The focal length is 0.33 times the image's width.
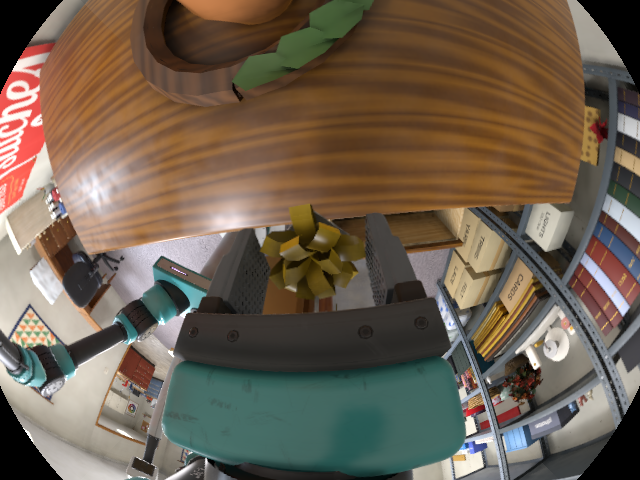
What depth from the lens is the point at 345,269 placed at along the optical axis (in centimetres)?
12.1

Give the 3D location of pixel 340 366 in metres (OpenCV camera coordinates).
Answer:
(0.006, 0.035, 0.051)

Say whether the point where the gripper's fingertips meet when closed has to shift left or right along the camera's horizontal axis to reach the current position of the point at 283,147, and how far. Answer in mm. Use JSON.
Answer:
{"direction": "left", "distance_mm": 25}

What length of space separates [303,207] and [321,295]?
5.6cm

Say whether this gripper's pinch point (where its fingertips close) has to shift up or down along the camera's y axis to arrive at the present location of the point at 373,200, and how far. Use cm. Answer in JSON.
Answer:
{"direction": "up", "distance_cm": 3.8}

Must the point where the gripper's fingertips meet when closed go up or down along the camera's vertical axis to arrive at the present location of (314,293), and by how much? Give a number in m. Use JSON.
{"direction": "down", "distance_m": 0.026}

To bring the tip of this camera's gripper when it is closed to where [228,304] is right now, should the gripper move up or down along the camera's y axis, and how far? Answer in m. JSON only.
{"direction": "down", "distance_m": 0.026}

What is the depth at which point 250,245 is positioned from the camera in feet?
0.38

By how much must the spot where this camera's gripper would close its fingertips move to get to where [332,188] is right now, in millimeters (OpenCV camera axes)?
(15, -47, 47)

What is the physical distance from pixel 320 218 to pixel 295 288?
1.85 inches

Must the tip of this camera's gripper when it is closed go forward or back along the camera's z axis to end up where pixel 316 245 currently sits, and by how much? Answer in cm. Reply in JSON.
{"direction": "back", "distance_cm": 2.1}

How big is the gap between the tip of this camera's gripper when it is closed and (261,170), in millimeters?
86

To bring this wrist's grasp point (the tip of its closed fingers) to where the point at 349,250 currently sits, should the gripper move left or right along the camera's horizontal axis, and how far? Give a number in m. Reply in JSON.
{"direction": "right", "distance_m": 0.020}

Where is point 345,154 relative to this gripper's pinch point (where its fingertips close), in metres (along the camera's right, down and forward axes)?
(0.025, -0.072, 0.030)

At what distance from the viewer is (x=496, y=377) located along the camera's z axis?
1127mm

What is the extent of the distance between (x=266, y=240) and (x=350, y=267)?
0.05 meters

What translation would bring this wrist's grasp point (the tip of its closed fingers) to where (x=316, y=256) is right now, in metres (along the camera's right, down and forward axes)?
(0.003, 0.006, -0.015)

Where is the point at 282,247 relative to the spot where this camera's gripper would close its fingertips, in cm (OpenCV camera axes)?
(-1.4, 0.1, -2.8)

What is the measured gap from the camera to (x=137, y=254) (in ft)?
5.59

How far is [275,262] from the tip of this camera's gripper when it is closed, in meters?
1.47
